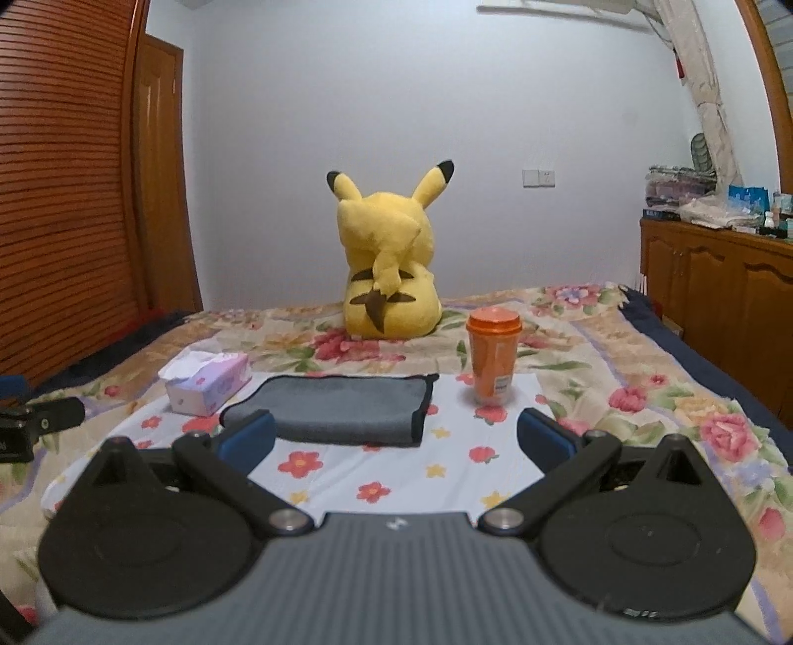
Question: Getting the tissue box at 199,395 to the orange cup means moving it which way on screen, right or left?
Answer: right

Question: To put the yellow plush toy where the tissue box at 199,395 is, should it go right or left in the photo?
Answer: left

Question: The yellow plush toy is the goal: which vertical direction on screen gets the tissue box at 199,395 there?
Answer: up

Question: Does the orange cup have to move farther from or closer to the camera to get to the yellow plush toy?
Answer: farther

